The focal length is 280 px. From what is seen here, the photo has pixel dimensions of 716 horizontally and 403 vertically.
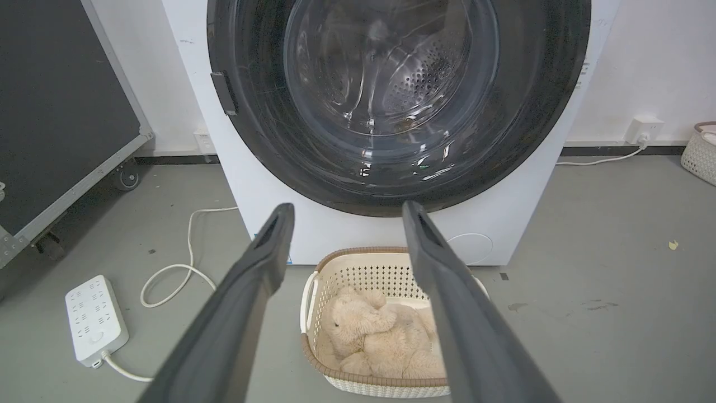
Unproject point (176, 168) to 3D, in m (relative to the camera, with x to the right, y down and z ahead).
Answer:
(-0.778, -0.117, 1.183)

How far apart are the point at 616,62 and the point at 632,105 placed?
7.60 inches

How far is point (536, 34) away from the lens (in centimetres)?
32.3

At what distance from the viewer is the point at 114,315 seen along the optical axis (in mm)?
616

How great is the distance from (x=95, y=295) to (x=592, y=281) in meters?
1.23

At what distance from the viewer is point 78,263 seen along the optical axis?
2.582ft

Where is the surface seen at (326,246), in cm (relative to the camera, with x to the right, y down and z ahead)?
(-6.6, 11.8, 63.4)

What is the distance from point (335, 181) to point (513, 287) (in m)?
0.51

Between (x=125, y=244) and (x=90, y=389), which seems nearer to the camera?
(x=90, y=389)

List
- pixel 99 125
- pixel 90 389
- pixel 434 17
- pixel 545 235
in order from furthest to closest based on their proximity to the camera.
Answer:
1. pixel 99 125
2. pixel 545 235
3. pixel 90 389
4. pixel 434 17

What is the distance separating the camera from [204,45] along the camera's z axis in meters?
0.38

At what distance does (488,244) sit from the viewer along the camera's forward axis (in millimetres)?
607

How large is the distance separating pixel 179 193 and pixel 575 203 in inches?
54.18

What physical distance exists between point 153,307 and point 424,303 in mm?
650

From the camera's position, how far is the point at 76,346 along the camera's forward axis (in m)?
0.56

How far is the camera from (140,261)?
30.67 inches

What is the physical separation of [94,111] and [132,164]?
0.846 ft

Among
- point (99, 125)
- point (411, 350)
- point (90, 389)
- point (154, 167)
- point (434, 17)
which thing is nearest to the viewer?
point (434, 17)

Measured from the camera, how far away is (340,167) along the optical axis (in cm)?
47.8

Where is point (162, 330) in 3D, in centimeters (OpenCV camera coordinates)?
(-43.8, 30.7, 60.9)

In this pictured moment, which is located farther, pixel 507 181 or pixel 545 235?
pixel 545 235

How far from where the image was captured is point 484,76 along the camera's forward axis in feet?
1.34

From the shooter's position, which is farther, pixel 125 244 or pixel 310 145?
pixel 125 244
